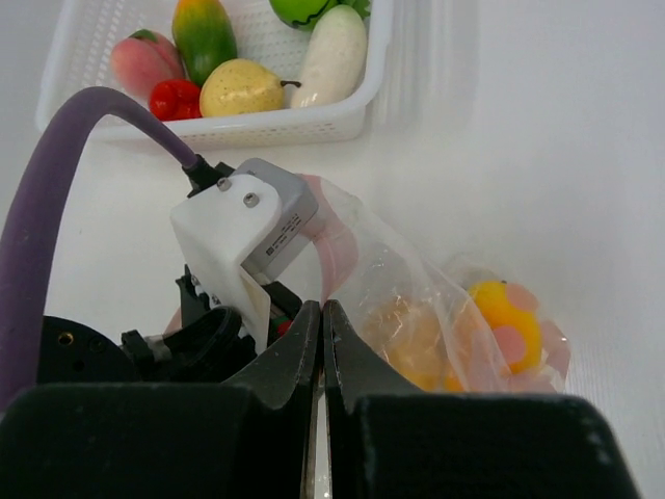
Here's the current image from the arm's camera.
Depth-wise, of the surface at (570, 347) and the surface at (587, 30), the nearer is the surface at (570, 347).
Between the surface at (246, 245) and the surface at (440, 268), the more distant from the lens is the surface at (440, 268).
Ranking the surface at (82, 128) and the surface at (101, 231) by depth, the farther comes out as the surface at (101, 231).
A string stretched from the surface at (634, 294) to the surface at (101, 231) would measure 21.1 inches.
